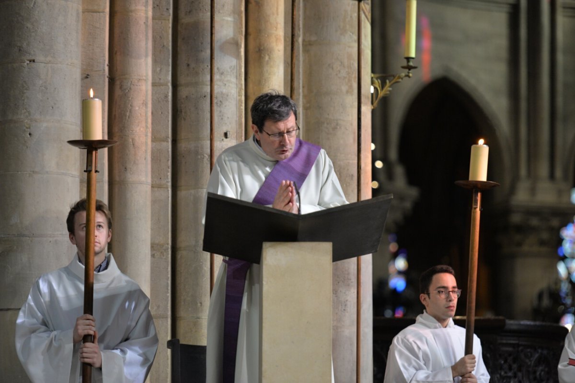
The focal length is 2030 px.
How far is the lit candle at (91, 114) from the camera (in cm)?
792.6
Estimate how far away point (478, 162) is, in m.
8.789
